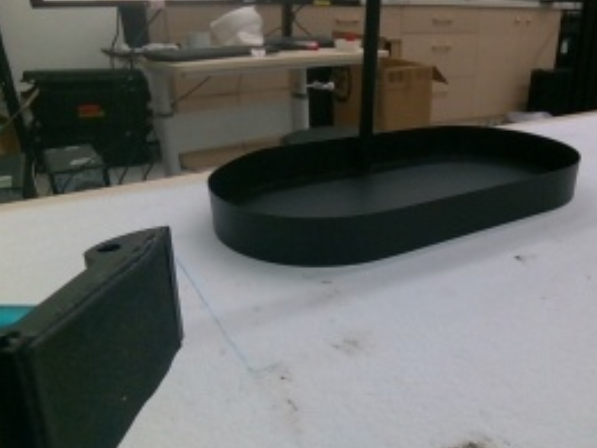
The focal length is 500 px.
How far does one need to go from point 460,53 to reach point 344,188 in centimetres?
288.8

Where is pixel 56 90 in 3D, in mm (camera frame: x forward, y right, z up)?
(2511, -1138, 638)

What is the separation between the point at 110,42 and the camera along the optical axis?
2.79m

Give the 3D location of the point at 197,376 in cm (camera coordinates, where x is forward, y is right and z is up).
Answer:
(19.9, -3.8, -5.9)

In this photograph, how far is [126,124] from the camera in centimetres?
258.6

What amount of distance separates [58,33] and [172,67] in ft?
5.46

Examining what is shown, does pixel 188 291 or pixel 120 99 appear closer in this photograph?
pixel 188 291

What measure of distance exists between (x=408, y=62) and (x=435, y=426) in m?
2.29

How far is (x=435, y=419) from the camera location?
0.550 feet

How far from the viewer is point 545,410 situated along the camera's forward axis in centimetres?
16.7

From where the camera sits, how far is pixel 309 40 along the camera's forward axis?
1817 mm

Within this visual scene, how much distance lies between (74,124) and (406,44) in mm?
1787

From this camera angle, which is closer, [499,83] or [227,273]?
[227,273]

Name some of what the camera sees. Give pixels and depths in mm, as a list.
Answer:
- tray [396,209]: 272 mm

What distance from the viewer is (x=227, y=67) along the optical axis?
1.48m

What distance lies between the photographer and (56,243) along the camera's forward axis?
32.4 centimetres

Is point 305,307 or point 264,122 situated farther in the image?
point 264,122

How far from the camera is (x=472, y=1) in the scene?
280.0cm
